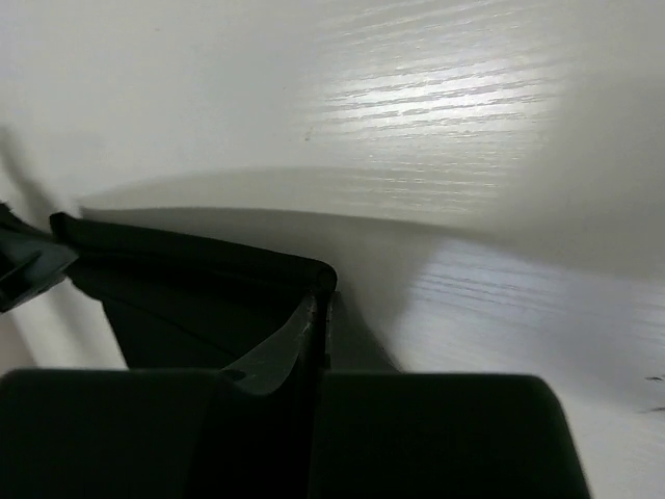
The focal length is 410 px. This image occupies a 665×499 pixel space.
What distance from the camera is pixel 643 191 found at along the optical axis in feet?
0.369

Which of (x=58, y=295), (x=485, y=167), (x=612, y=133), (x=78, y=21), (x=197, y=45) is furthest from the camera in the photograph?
(x=58, y=295)

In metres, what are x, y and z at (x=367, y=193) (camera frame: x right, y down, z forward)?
(0.010, -0.021, 0.165)

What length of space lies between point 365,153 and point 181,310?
0.176m

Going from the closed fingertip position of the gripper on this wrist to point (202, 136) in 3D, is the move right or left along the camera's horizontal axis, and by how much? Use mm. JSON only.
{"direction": "left", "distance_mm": 66}

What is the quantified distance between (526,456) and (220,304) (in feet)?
0.740

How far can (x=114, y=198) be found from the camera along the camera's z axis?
28.9 cm

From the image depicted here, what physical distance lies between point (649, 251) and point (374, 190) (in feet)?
0.302

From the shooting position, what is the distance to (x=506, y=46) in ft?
0.386

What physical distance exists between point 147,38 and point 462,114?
167 millimetres

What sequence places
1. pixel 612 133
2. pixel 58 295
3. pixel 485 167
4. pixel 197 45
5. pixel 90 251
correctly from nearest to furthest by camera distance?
pixel 612 133 < pixel 485 167 < pixel 197 45 < pixel 90 251 < pixel 58 295

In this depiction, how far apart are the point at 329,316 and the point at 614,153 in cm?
9.2

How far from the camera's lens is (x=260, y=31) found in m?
0.164

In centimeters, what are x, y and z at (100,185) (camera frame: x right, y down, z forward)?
(-17.6, -4.4, 29.4)

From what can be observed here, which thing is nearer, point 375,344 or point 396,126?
point 396,126

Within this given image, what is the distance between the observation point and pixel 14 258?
345 mm

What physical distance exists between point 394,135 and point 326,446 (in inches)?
5.19

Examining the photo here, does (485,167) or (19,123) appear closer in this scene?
(485,167)

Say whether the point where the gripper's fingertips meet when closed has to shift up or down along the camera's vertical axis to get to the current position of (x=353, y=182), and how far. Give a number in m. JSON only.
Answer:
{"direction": "up", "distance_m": 0.045}

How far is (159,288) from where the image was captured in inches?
10.73

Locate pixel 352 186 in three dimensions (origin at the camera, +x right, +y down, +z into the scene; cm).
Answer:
(0.5, -2.5, 16.8)

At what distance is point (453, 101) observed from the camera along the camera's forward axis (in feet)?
0.433

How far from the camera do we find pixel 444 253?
0.513 ft

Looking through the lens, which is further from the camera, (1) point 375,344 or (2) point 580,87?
(1) point 375,344

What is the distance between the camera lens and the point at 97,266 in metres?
0.320

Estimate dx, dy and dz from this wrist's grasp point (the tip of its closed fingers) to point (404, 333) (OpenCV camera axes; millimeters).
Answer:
(34, 20, 35)

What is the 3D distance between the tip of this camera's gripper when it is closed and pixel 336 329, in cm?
4.4
